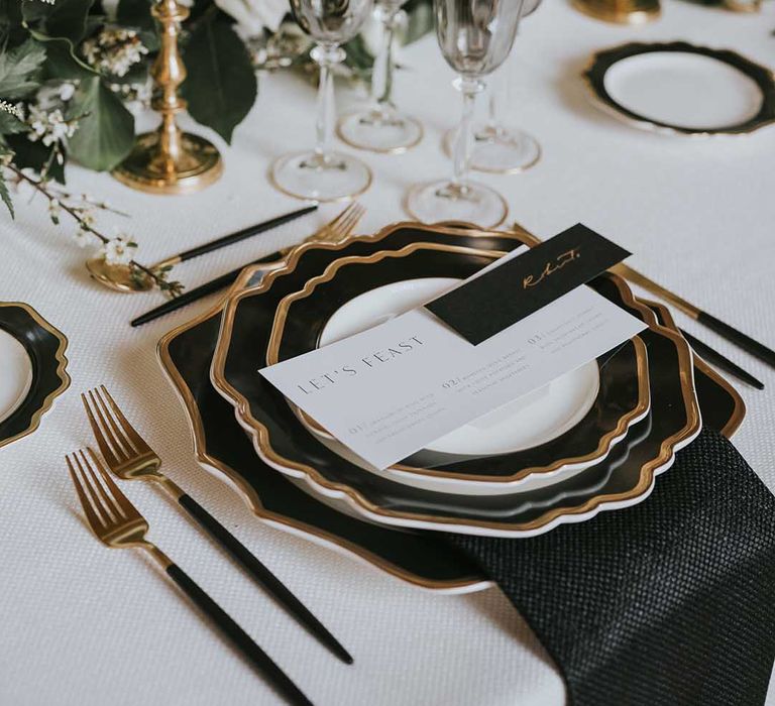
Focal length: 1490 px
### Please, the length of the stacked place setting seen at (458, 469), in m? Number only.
0.301

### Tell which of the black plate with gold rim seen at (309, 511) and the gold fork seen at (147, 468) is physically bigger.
black plate with gold rim

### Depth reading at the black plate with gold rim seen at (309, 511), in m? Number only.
0.768

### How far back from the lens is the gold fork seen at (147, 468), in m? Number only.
0.823

